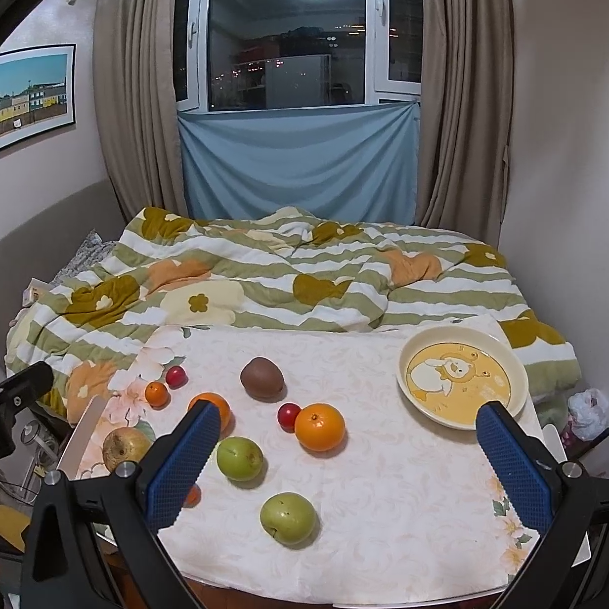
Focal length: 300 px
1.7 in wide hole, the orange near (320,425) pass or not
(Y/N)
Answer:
N
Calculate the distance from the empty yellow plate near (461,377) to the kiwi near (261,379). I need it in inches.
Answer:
I'd say 11.4 in.
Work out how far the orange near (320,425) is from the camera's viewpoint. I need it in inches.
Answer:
Depth: 12.8 in.
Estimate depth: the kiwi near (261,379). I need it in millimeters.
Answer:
391 mm or so.
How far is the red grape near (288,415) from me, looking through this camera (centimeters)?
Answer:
About 35.9 cm from the camera.
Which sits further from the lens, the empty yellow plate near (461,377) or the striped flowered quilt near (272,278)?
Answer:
The more distant is the striped flowered quilt.
